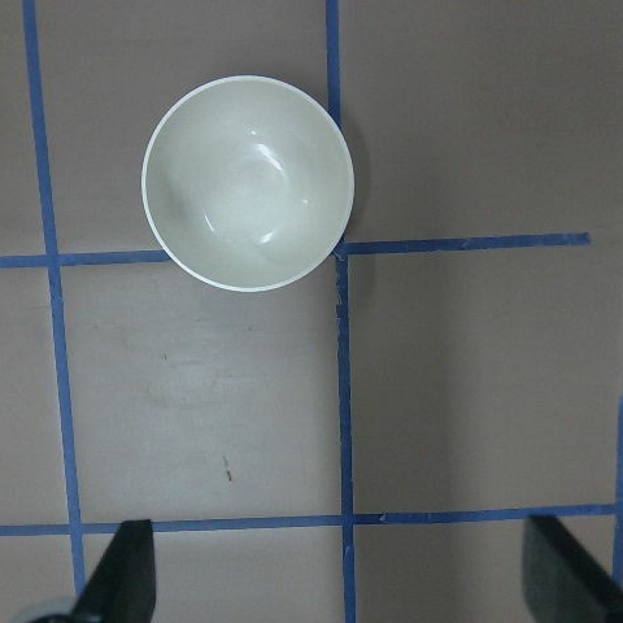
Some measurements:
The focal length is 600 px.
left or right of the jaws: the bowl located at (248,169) left
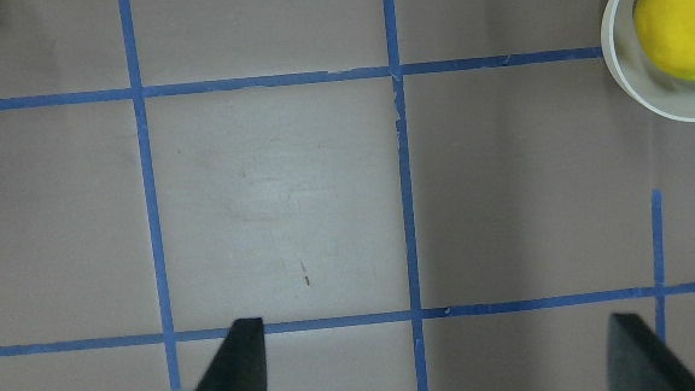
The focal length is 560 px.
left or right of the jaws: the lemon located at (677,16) right
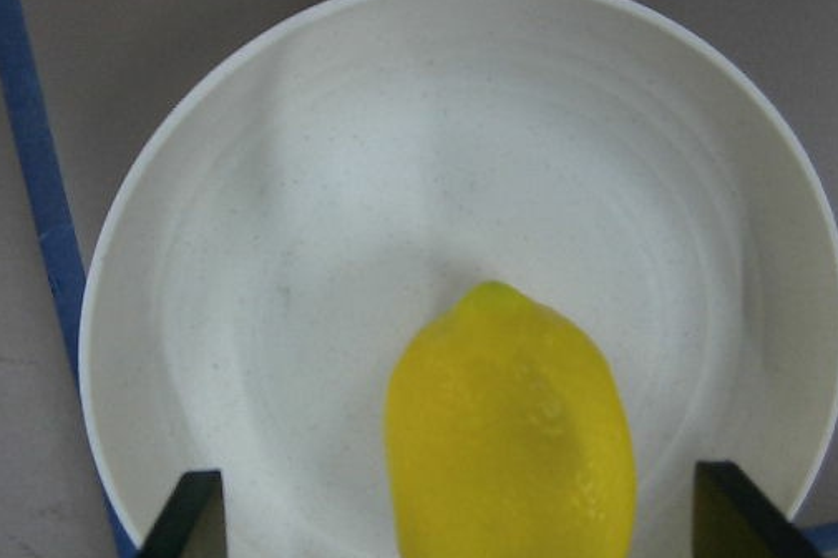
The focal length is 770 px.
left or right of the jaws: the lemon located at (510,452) right
